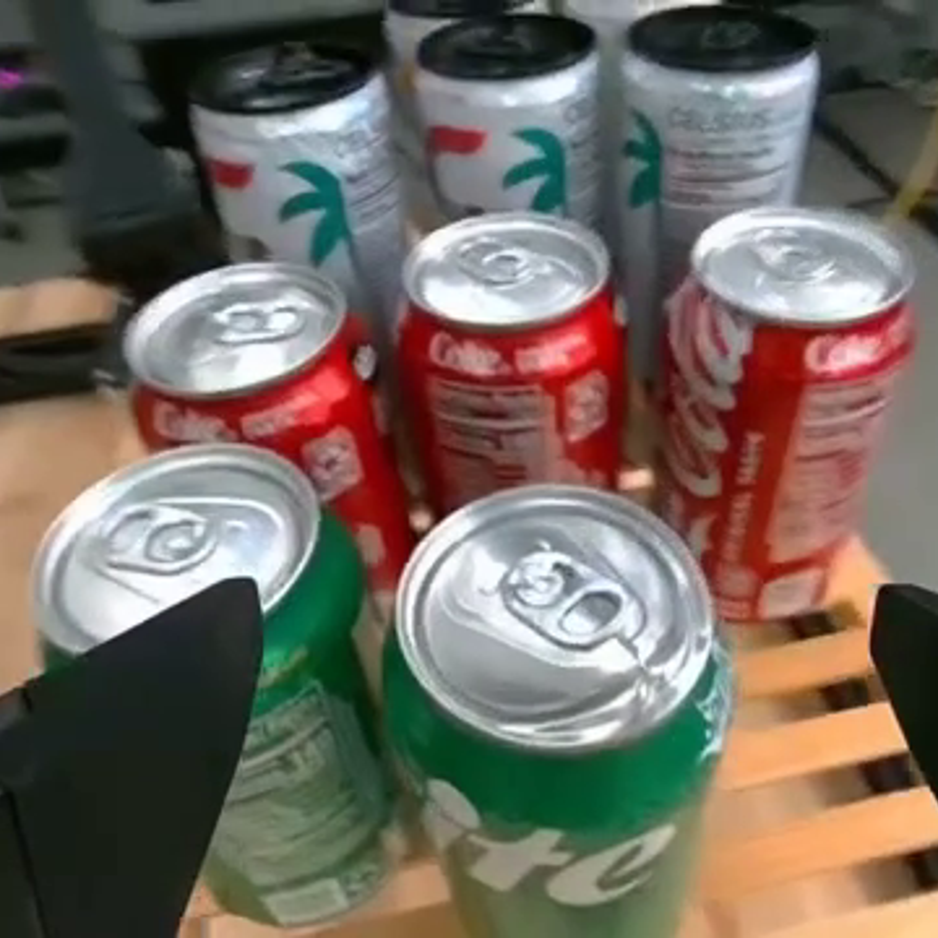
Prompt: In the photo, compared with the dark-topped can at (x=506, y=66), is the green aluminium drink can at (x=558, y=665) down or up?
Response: down

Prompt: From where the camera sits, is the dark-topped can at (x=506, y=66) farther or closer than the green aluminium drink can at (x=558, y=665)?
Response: farther

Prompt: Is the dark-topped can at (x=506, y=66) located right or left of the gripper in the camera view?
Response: left

